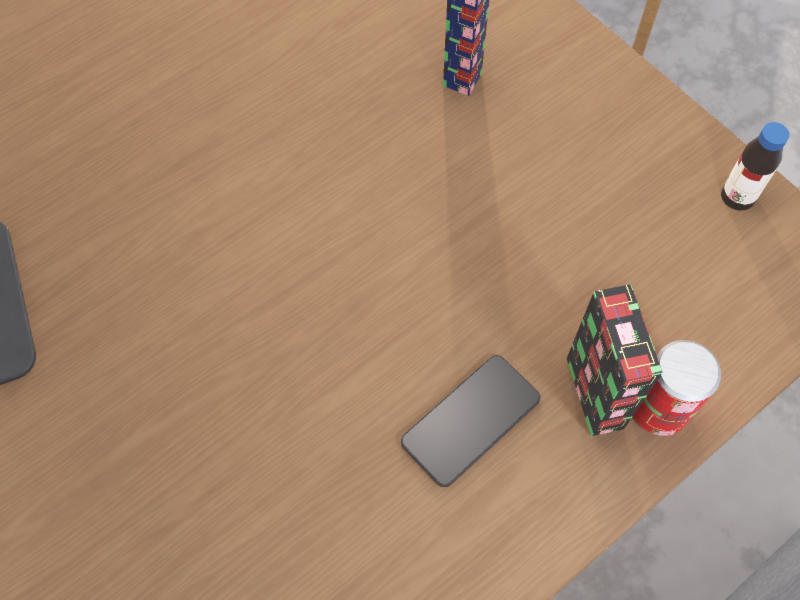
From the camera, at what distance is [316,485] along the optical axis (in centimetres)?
100.3

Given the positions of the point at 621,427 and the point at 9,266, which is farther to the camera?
the point at 9,266

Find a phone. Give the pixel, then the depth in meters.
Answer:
(470, 420), 1.024 meters

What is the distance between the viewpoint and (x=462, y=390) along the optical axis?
104.0cm

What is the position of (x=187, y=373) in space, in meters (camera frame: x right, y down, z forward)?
(-0.244, 0.084, 1.061)

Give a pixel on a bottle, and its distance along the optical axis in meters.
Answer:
[755,167], 1.066 meters

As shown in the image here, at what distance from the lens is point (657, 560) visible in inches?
66.39

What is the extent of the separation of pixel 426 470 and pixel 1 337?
1.689 feet

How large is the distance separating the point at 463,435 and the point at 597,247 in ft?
0.963

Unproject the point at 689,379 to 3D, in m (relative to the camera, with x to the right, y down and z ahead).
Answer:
(0.288, 0.079, 0.922)

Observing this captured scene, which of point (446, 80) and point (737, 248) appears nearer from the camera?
point (737, 248)

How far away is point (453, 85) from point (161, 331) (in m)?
0.494

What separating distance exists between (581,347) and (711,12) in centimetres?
156.2

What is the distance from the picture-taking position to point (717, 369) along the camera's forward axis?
926 mm

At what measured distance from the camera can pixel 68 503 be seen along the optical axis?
3.273ft

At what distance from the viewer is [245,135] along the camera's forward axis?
1.202 meters

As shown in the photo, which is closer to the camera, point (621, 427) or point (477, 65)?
point (621, 427)

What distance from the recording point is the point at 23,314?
3.557ft

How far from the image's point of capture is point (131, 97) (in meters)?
1.231
